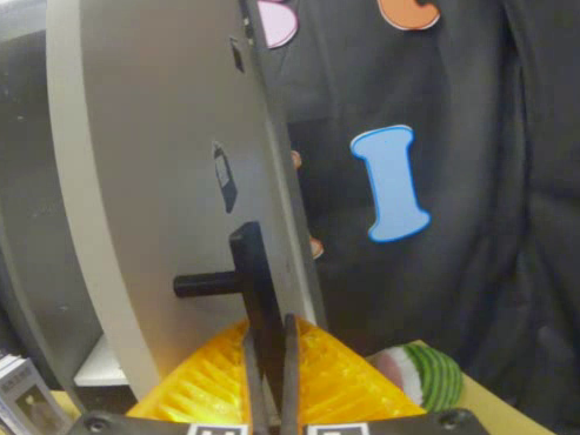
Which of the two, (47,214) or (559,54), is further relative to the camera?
(559,54)

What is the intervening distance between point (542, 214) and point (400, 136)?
0.50 metres

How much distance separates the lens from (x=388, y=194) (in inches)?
38.23

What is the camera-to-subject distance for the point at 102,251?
0.383 feet

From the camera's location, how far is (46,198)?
0.52 m

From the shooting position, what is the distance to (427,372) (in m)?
0.68

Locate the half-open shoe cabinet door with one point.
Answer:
(141,114)

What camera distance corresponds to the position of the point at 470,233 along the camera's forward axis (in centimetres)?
97.4

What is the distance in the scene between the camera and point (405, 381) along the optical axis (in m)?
0.68

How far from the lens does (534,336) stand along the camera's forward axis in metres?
1.01

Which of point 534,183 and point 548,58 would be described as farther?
point 534,183

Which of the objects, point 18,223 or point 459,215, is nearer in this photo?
point 18,223

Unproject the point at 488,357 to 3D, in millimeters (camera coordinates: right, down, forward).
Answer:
(653, 561, 1088)

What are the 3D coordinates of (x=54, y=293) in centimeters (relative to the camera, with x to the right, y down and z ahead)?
(-33.2, 13.7, 47.1)

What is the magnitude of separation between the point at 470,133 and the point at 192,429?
3.388 ft

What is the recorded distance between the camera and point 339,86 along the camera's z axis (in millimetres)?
920

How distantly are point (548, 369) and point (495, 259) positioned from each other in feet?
1.62

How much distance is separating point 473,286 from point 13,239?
42.80 inches
